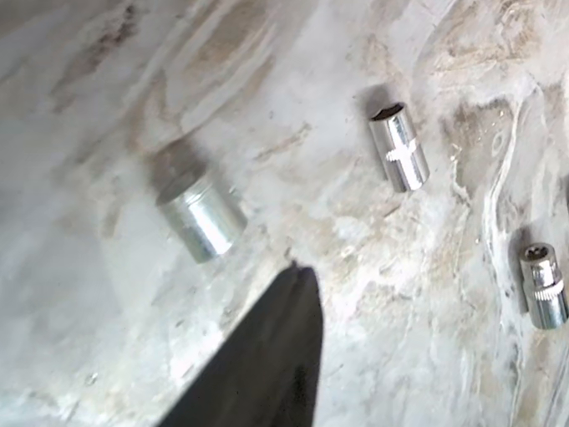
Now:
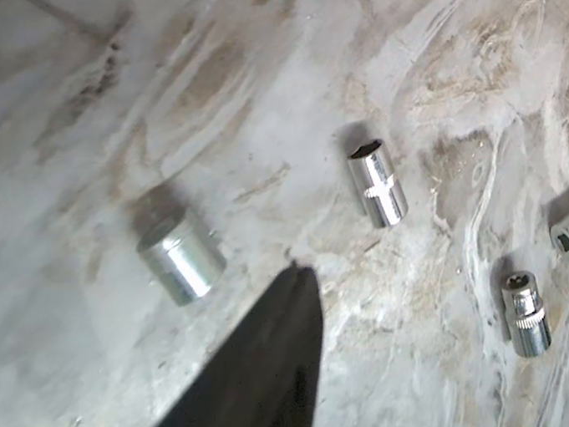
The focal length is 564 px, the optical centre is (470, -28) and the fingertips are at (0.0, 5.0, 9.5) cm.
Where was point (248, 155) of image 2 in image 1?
[269, 113]
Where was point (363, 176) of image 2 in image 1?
[385, 139]
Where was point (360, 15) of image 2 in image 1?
out of view
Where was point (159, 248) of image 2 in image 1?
[178, 202]
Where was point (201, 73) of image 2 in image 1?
[222, 27]
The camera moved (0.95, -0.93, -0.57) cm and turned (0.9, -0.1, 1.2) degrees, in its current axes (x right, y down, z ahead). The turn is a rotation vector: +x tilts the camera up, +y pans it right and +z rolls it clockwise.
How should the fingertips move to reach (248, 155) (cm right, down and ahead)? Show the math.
Same point in image 1: (269, 113)
Lens distortion: small, but non-square pixels can throw off triangulation
Depth ≈ 17.4 cm
Right of the camera ≈ -6.8 cm
Down from the camera ≈ 5.3 cm
From the fingertips = (right, down, depth) - fingertips = (-6.8, 5.3, 17.4) - (0.0, 5.0, 9.5) = (-6.8, 0.3, 7.9) cm
Is that point where the fingertips would close? no
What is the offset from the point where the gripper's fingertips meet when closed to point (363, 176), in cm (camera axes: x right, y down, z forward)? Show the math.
Same point in image 1: (385, 139)
Lens distortion: small
Without the rotation = (385, 139) rotated by (-0.9, 0.1, -1.2) degrees = (389, 150)
Disparity in x = 389 - 363 = 26 px
Pixels from centre = 389 - 470 = -81 px
Depth = (focal length × move right - pixels from centre × move ahead) / disparity = (564 × 0.95 - (-81) × (-0.57)) / 26 = (535.8 - 46.17) / 26 = 489.63 / 26 = 18.8 cm
Right of the camera ≈ -3.5 cm
Down from the camera ≈ 6.4 cm
From the fingertips = (right, down, depth) - fingertips = (-3.5, 6.4, 18.8) - (0.0, 5.0, 9.5) = (-3.5, 1.4, 9.3) cm
Is that point where the fingertips would close? no
